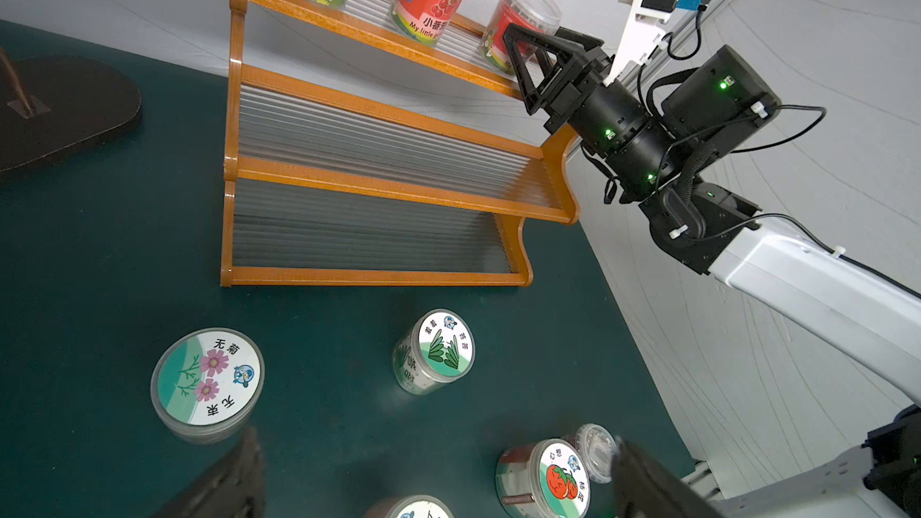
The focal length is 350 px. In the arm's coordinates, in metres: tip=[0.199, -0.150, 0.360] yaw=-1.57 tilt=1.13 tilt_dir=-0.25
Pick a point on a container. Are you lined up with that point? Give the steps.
Container: at (206, 384)
Where the gripper would land if lowered straight down: (277, 501)
Error right in the picture ~ -0.085 m
Error up in the picture ~ 0.075 m
Picture right, in the arm's axes = (cos(yaw), sin(yaw)) = (cos(-1.57), sin(-1.57)) = (0.001, -1.000)
Picture up, in the arm's axes = (-sin(yaw), cos(yaw)) = (1.000, 0.001)
Move = error right * picture right + error up * picture up = -0.085 * (0.001, -1.000) + 0.075 * (1.000, 0.001) = (0.075, 0.085) m
Target = tip + move = (0.199, -0.150) + (0.075, 0.085) = (0.274, -0.065) m
Distance to move = sqrt(0.075**2 + 0.085**2) = 0.113 m
Lined up (within 0.02 m)? 0.113 >= 0.02, so no
